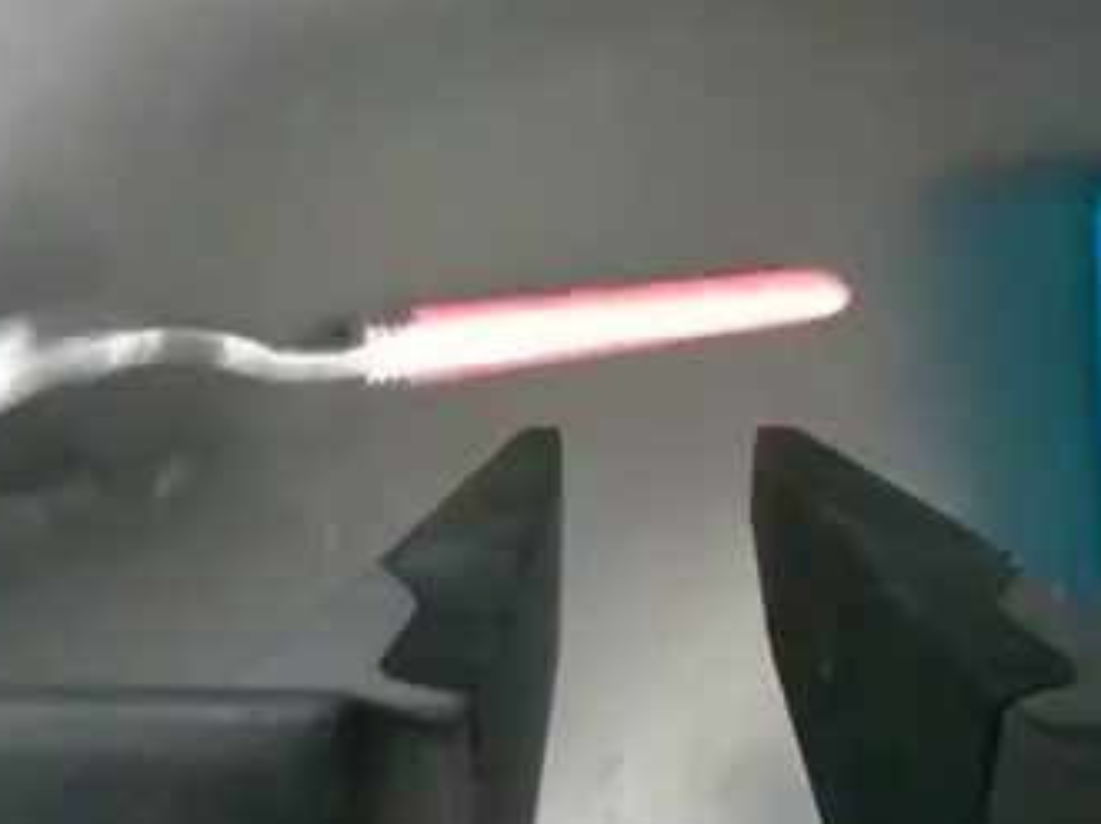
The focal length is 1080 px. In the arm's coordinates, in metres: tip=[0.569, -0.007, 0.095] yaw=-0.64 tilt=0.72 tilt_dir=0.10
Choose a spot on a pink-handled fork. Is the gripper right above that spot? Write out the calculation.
Pink-handled fork: at (382, 348)
Going straight down, the gripper lands at: (341, 444)
Error right in the picture ≈ 0.006 m
Error up in the picture ≈ 0.016 m
Picture right, in the arm's axes = (cos(yaw), sin(yaw)) = (cos(-0.64), sin(-0.64)) = (0.802, -0.597)
Picture up, in the arm's axes = (-sin(yaw), cos(yaw)) = (0.597, 0.802)
Move = error right · picture right + error up · picture up = 0.006 · (0.802, -0.597) + 0.016 · (0.597, 0.802) = (0.014, 0.009) m
New position = tip + move = (0.569, -0.007) + (0.014, 0.009) = (0.583, 0.002) m
Length of the move = √(0.014² + 0.009²) = 0.017 m
Lined up (within 0.02 m)? 0.017 < 0.02, so yes
